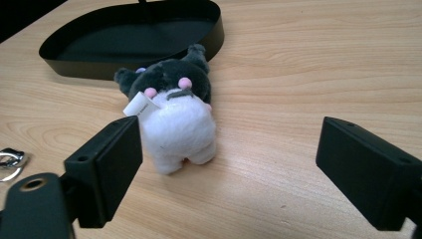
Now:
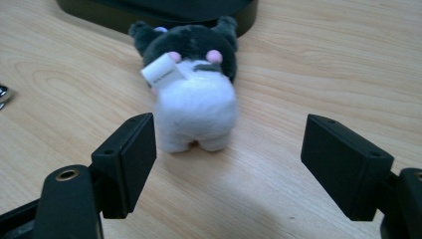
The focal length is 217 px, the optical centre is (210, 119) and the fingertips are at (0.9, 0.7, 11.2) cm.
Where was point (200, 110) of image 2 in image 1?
[178, 131]
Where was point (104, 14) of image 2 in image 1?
[92, 69]
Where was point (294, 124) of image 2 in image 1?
[272, 123]
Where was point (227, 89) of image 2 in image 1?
[198, 107]
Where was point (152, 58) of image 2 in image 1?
[132, 98]
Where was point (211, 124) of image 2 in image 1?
[191, 141]
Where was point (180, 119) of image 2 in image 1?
[164, 143]
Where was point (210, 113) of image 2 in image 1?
[187, 131]
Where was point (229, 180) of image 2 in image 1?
[222, 186]
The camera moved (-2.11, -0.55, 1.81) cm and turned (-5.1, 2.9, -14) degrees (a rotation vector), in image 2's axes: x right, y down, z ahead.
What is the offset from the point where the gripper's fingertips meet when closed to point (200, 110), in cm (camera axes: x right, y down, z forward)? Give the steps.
Match in image 1: (178, 131)
Lens distortion: small
Corrected for the turn = (178, 131) rotated by (5.1, -2.9, 14) degrees = (167, 102)
Disparity in x = 167 - 200 = -33 px
Pixels from centre = 167 - 210 = -43 px
Depth = (focal length * move right - pixels from centre * move ahead) / disparity = (217 * (-2.11) - (-43) * 1.81) / (-33) = (-457.87 - (-77.83)) / (-33) = -380.04 / (-33) = 11.5 cm
Right of the camera = (x - centre x) * depth / focal length = (200 - 210) * 11.5 / 217 = -0.5 cm
Down from the camera = (y - centre y) * depth / focal length = (110 - 119) * 11.5 / 217 = -0.5 cm
From the fingertips = (right, down, depth) - fingertips = (-0.5, -0.5, 11.5) - (0.9, 0.7, 11.2) = (-1.4, -1.2, 0.3) cm
Would the fingertips close on that exact spot? maybe
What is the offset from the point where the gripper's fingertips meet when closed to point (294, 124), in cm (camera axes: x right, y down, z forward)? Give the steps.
Match in image 1: (272, 123)
Lens distortion: small
Corrected for the turn = (272, 123) rotated by (5.1, -2.9, 14) degrees = (260, 117)
Disparity in x = 260 - 294 = -34 px
Pixels from centre = 260 - 210 = 50 px
Depth = (focal length * move right - pixels from centre * move ahead) / disparity = (217 * (-2.11) - 50 * 1.81) / (-34) = (-457.87 - 90.5) / (-34) = -548.37 / (-34) = 16.1 cm
Right of the camera = (x - centre x) * depth / focal length = (294 - 210) * 16.1 / 217 = 6.2 cm
Down from the camera = (y - centre y) * depth / focal length = (124 - 119) * 16.1 / 217 = 0.4 cm
From the fingertips = (right, down, depth) - fingertips = (6.2, 0.4, 16.1) - (0.9, 0.7, 11.2) = (5.3, -0.3, 4.9) cm
Would the fingertips close on that exact spot? no
